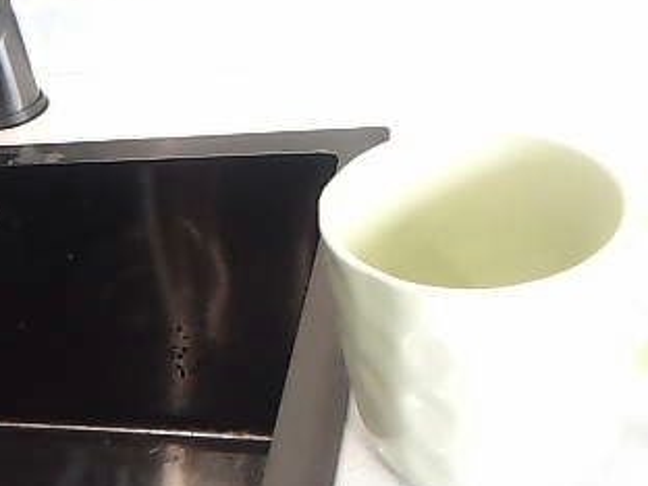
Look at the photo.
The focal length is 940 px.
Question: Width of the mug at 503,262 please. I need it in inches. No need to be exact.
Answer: 4 in

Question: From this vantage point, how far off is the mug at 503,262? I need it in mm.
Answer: 309 mm

